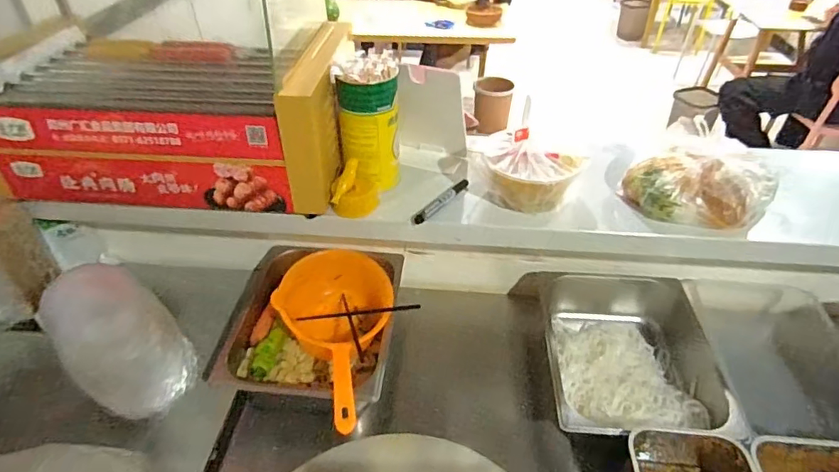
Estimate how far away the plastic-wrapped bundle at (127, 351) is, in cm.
74.8
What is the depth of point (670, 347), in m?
0.817
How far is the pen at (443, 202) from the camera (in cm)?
85.3
